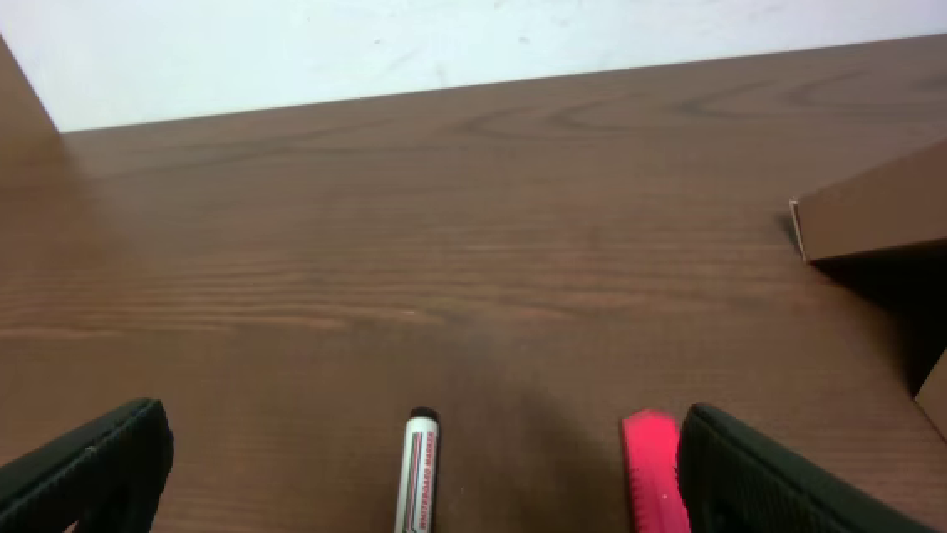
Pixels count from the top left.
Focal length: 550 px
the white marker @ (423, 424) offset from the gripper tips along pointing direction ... 12.3 centimetres.
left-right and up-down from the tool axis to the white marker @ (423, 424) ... Right by 0.3 centimetres, down by 12.1 centimetres.
